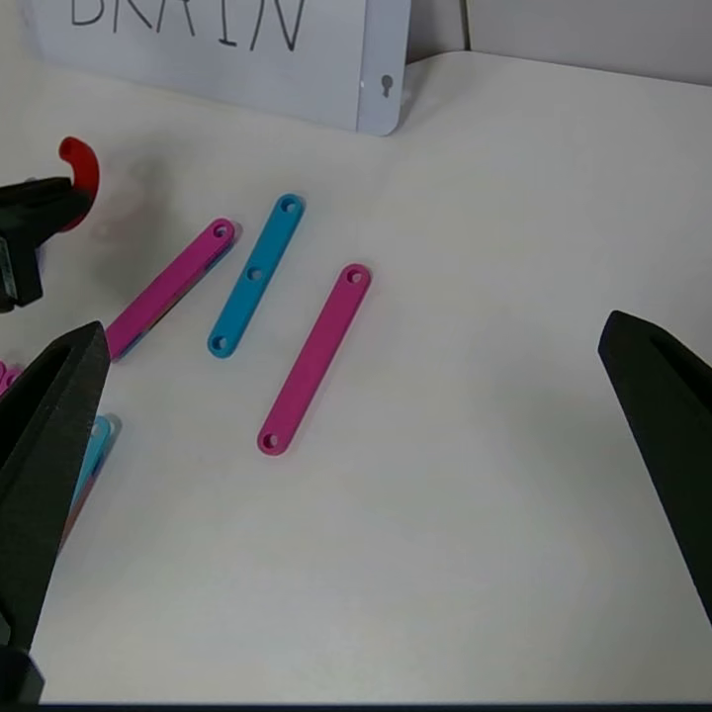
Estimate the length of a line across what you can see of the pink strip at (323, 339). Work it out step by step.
Actual span: about 13.0 cm
Endpoints: (266, 454), (361, 265)
Apparent span = sqrt((361 - 266)^2 + (454 - 265)^2) = 212 px
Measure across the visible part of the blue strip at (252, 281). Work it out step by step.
Actual span: about 12.0 cm
Endpoints: (215, 356), (295, 196)
Apparent span = sqrt((295 - 215)^2 + (356 - 196)^2) = 179 px
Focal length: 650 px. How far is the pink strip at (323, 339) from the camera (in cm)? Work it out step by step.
Depth = focal length * actual span / apparent span = 650 * 13.0 / 212 = 39.9 cm
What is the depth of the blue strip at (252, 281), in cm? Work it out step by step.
Depth = focal length * actual span / apparent span = 650 * 12.0 / 179 = 43.6 cm
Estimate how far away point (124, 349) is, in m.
0.44
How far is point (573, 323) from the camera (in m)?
0.36
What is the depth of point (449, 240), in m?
0.39
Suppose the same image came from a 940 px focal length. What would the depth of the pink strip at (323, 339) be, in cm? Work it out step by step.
Depth = focal length * actual span / apparent span = 940 * 13.0 / 212 = 57.6 cm
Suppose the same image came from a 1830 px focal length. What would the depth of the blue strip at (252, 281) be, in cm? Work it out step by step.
Depth = focal length * actual span / apparent span = 1830 * 12.0 / 179 = 122.7 cm
